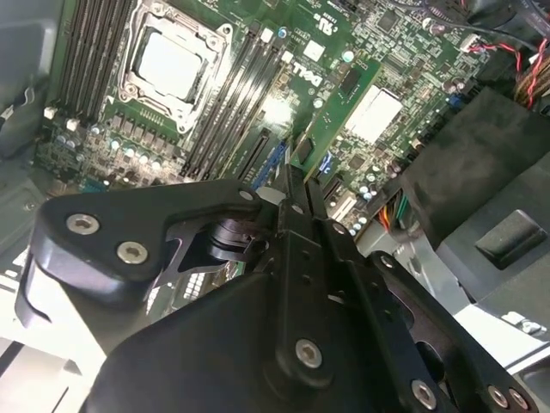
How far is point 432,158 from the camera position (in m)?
0.26

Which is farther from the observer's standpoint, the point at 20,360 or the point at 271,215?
the point at 20,360

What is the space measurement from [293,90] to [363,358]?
0.808 ft

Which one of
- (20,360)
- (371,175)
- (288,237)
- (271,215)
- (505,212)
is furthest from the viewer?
(20,360)

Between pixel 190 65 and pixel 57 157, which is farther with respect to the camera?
pixel 57 157

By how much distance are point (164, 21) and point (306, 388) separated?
0.911 feet

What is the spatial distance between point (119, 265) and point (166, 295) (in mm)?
254

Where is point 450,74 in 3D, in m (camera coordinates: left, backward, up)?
(-0.142, -0.270, 0.104)

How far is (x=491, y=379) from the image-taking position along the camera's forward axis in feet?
0.28

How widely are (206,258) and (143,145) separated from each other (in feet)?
0.81

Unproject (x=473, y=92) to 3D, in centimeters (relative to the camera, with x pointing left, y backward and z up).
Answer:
(-15.8, -26.7, 8.8)

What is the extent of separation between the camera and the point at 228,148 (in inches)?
12.51

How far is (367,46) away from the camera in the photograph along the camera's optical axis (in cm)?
26.4

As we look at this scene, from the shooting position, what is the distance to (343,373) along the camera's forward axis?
2.79 inches

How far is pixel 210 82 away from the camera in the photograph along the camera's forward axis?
28.4cm

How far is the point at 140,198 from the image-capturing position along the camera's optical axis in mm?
91

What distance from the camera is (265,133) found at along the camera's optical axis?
12.13 inches
